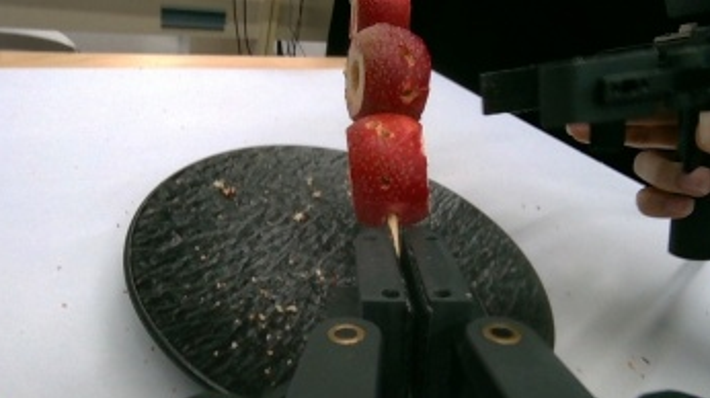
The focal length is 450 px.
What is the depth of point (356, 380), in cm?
6.1
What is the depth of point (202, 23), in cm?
141.3
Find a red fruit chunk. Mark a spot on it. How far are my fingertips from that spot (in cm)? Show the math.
Where the fingertips would meet: at (389, 263), depth ≈ 11.2 cm
Red fruit chunk: at (386, 142), depth ≈ 10.6 cm
Ahead = object depth − fingertip depth = 10.6 − 11.2 = -0.6 cm
Right of the fingertips ≈ -0.1 cm
Down from the fingertips ≈ -2.9 cm
Total distance = √(ahead² + right² + down²) = √((-0.6)² + (-0.1)² + (-2.9)²) = 3.0 cm
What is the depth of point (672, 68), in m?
0.15
